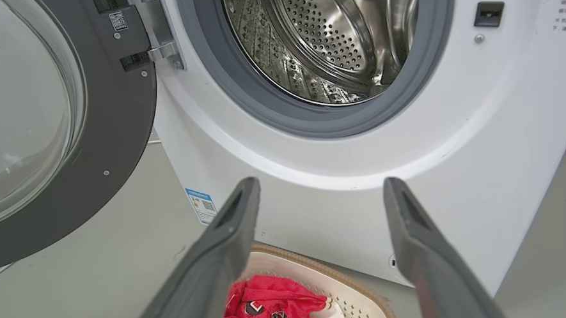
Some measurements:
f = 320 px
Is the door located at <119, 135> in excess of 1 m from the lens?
No.
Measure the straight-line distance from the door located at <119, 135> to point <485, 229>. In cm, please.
51.6 cm
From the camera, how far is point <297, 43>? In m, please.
Somewhere near 0.770 m.
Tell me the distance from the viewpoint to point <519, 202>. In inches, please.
13.6 in or so.
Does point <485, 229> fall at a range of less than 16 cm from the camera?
No.
